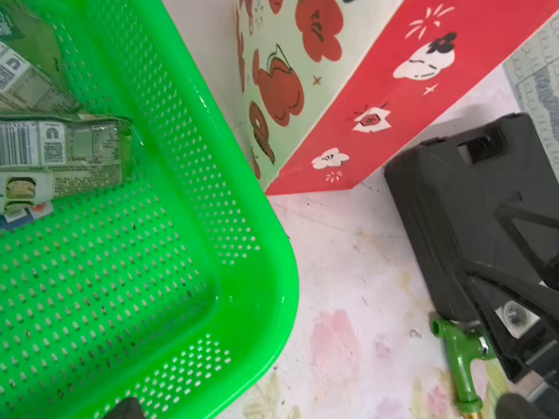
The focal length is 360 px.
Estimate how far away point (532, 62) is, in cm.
64.0
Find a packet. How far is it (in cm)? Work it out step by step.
Position in the image: (16, 161)
Opposite edges: (18, 112), (18, 213)
Size in pixels = 213 - 112 = 101 px
Actual size: about 6.8 cm
Depth = focal length * actual size / size in pixels = 360 * 6.8 / 101 = 24.2 cm
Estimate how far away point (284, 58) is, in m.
0.228
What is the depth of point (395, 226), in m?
0.431
